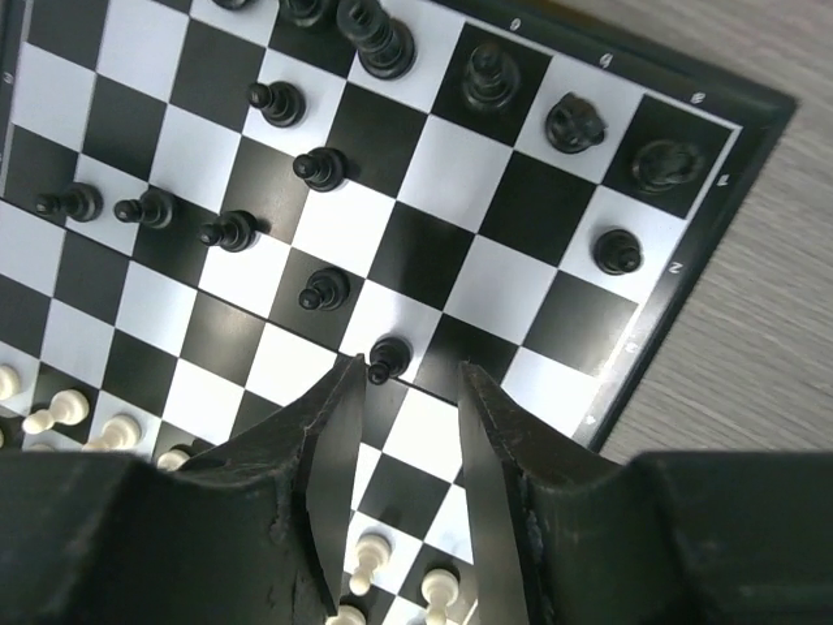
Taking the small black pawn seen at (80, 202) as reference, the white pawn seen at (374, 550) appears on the right side in the photo.
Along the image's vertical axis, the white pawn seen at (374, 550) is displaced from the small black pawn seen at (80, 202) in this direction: down.
